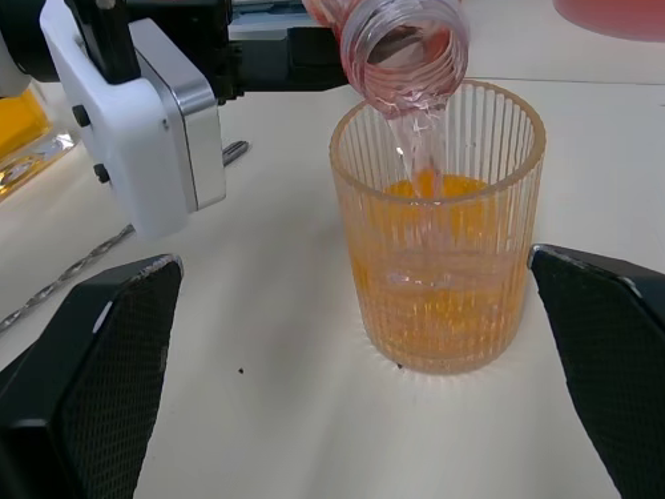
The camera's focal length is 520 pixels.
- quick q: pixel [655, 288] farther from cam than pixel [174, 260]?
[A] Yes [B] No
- B
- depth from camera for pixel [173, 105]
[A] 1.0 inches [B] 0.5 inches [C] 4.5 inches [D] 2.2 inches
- C
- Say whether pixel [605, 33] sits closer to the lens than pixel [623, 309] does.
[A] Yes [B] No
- B
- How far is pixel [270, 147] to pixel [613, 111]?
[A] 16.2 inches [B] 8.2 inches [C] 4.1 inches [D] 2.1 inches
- B
